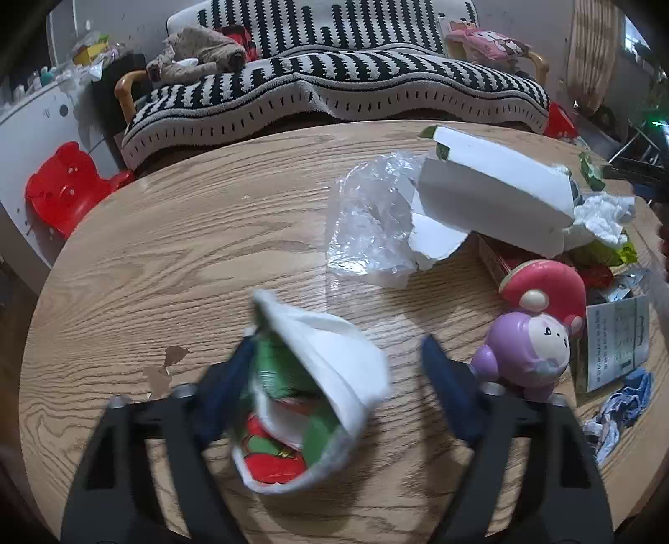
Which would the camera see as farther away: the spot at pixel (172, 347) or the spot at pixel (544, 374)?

the spot at pixel (172, 347)

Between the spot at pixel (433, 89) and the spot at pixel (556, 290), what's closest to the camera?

the spot at pixel (556, 290)

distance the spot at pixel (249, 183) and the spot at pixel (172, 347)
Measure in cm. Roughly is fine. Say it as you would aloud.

seventeen centimetres

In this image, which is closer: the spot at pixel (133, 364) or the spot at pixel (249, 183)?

the spot at pixel (133, 364)

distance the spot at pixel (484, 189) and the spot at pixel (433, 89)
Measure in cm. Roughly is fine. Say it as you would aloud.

seventy-four centimetres

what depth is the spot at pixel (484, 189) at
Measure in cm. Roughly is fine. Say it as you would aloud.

twelve centimetres

